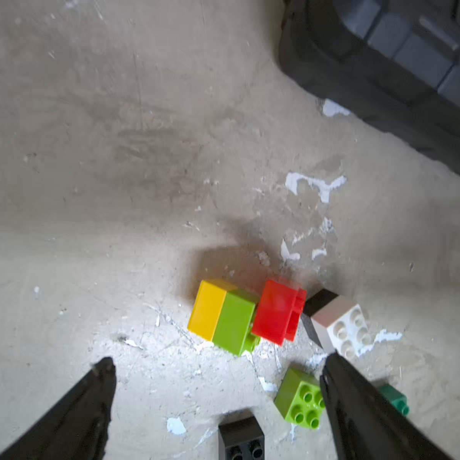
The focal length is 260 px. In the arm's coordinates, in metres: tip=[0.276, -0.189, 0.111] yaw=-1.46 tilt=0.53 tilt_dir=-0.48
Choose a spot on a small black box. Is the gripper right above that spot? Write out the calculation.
Small black box: at (240, 435)
Going straight down, the gripper lands at: (183, 293)
Gap right in the picture ≈ 0.041 m
Gap up in the picture ≈ -0.103 m
Picture right, in the arm's axes = (cos(yaw), sin(yaw)) = (cos(-1.46), sin(-1.46)) = (0.111, -0.994)
Picture up, in the arm's axes = (-sin(yaw), cos(yaw)) = (0.994, 0.111)
Move = gap right · picture right + gap up · picture up = 0.041 · (0.111, -0.994) + (-0.103) · (0.994, 0.111) = (-0.098, -0.052) m
New position = tip + move = (0.276, -0.189) + (-0.098, -0.052) = (0.178, -0.241) m
Length of the move = √((-0.098)² + (-0.052)²) = 0.111 m
Lined up (within 0.02 m)? 0.111 ≥ 0.02, so no
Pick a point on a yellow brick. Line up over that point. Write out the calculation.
Yellow brick: at (214, 288)
Going straight down, the gripper lands at: (183, 293)
Gap right in the picture ≈ 0.016 m
Gap up in the picture ≈ 0.009 m
Picture right, in the arm's axes = (cos(yaw), sin(yaw)) = (cos(-1.46), sin(-1.46)) = (0.111, -0.994)
Picture up, in the arm's axes = (-sin(yaw), cos(yaw)) = (0.994, 0.111)
Move = gap right · picture right + gap up · picture up = 0.016 · (0.111, -0.994) + 0.009 · (0.994, 0.111) = (0.011, -0.015) m
New position = tip + move = (0.276, -0.189) + (0.011, -0.015) = (0.287, -0.204) m
Length of the move = √(0.011² + (-0.015)²) = 0.019 m
Lined up already (within 0.02 m)? 0.019 < 0.02, so yes
